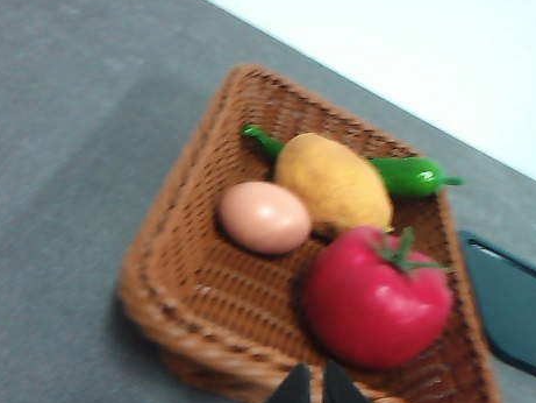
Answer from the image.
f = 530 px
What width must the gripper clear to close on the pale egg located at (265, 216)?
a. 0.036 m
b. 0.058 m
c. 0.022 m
b.
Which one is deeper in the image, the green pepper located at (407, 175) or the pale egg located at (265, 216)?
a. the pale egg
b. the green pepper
b.
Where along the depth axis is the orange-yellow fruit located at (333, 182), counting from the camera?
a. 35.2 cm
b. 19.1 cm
a.
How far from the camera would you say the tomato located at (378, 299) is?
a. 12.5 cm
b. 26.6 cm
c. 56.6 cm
b.
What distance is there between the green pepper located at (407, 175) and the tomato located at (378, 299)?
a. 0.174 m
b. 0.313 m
a.
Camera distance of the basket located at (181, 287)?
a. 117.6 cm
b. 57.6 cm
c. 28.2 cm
c.
